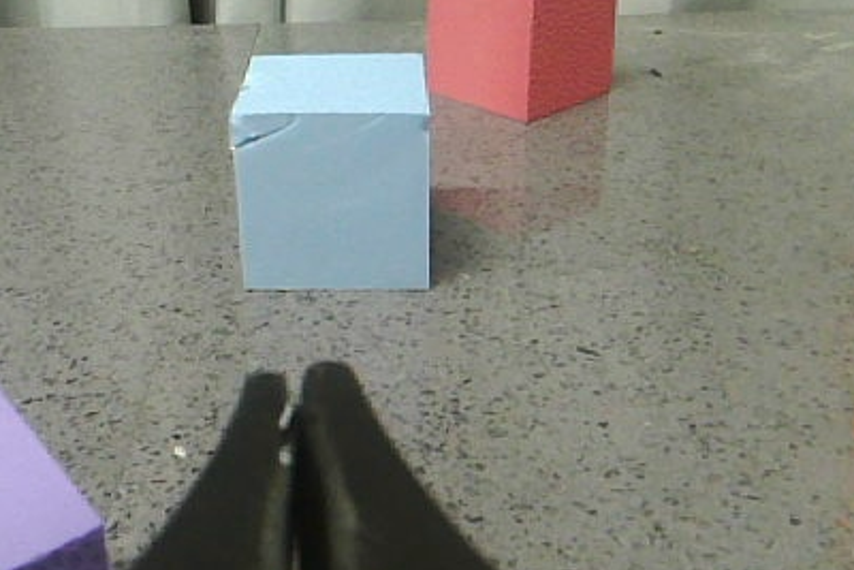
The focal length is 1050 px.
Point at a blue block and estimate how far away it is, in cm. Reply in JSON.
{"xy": [329, 127], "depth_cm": 31.7}
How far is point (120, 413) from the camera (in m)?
0.279
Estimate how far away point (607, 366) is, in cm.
29.1
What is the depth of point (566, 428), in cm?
26.6
